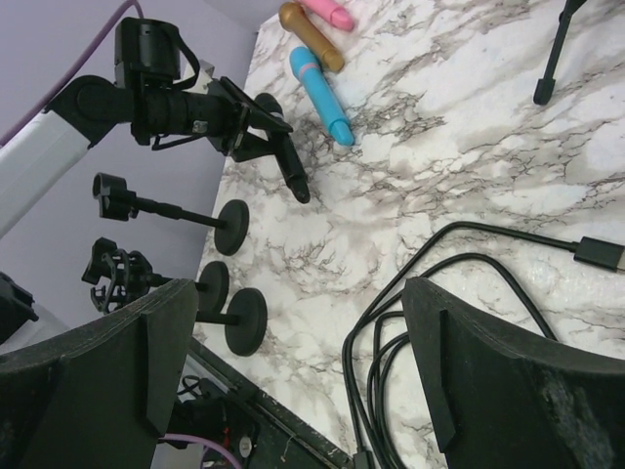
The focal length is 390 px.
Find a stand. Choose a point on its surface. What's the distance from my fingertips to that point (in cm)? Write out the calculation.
Where the fingertips would meet: pixel (299, 287), depth ~ 14.9 cm
Stand: pixel (120, 204), depth ~ 58.2 cm
Ahead = object depth - fingertip depth = 58.2 - 14.9 = 43.3 cm
Right of the fingertips ~ -29.1 cm
Down from the fingertips ~ -6.8 cm
Straight-line distance = sqrt(ahead**2 + right**2 + down**2) = sqrt(43.3**2 + (-29.1)**2 + (-6.8)**2) = 52.6 cm
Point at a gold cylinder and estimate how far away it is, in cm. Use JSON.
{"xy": [294, 20], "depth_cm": 66.5}
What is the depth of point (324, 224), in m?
0.53
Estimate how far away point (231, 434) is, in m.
0.58
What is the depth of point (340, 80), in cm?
58.3
